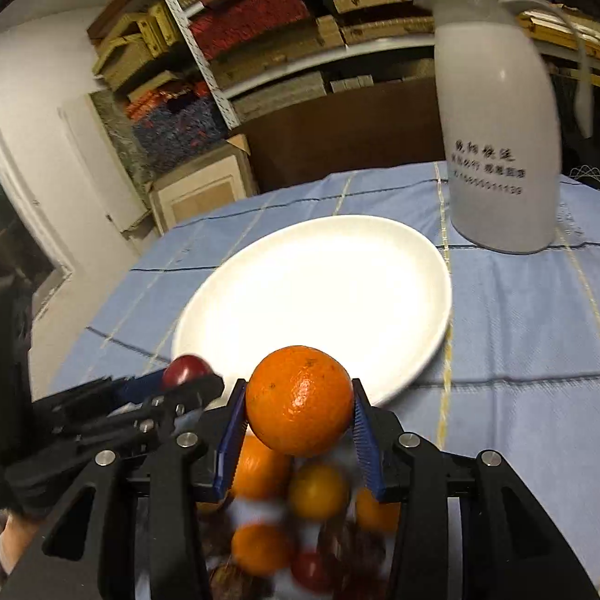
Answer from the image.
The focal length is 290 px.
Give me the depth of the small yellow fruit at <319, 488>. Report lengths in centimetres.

13.2 cm

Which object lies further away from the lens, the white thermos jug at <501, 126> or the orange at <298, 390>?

The white thermos jug

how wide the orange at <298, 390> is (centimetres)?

4.2 cm

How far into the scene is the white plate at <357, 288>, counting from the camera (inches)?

10.6 in

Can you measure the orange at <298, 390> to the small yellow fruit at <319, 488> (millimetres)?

75 mm

